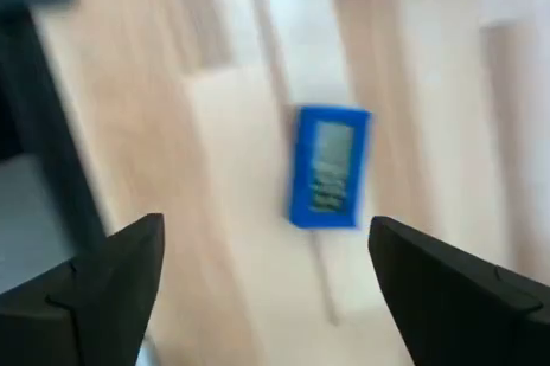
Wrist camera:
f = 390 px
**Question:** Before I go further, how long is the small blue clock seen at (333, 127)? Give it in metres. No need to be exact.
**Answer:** 0.06 m

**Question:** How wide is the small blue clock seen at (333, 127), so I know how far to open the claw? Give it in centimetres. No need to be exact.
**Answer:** 4 cm

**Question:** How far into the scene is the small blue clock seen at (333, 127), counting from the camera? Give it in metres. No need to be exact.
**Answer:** 0.19 m

